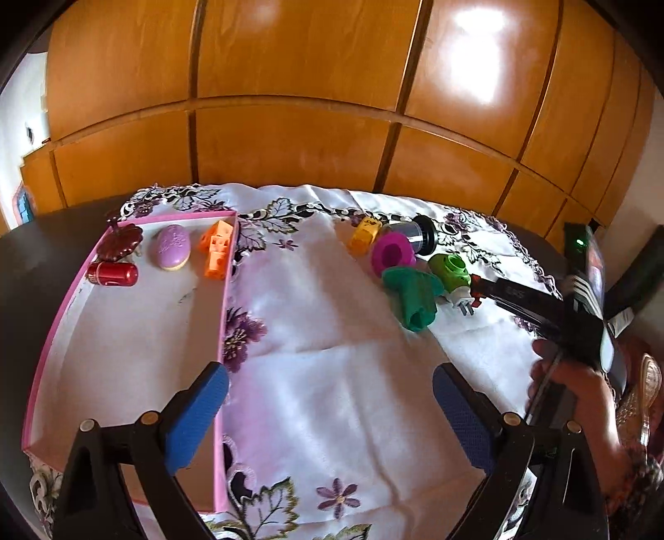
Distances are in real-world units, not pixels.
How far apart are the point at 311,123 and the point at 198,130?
0.685ft

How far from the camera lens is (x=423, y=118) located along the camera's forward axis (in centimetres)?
40.0

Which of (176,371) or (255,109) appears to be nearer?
(176,371)

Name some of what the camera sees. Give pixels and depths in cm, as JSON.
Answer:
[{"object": "orange block", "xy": [216, 249], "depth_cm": 23.1}, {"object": "dark red ornament", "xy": [123, 243], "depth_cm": 21.4}, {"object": "red can", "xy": [112, 273], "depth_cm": 19.6}, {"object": "embroidered cloth", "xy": [332, 353], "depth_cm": 20.9}]

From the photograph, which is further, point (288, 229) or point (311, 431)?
point (288, 229)

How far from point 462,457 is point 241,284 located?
10.30 inches

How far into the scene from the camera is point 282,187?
409 millimetres

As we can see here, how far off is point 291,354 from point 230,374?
0.173 ft

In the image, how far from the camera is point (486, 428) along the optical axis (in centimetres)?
6.1

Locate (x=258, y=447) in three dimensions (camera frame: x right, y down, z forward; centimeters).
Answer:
(-4.9, 10.7, 14.6)

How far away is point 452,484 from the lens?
0.138 meters

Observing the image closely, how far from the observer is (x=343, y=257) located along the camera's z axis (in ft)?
0.981

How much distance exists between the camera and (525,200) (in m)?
0.581

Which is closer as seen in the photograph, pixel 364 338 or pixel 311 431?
pixel 311 431

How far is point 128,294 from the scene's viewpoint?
0.674ft

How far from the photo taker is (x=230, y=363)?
0.188 meters

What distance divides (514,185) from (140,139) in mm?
907

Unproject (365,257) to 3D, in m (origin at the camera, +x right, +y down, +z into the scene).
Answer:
(0.043, -0.040, 0.309)
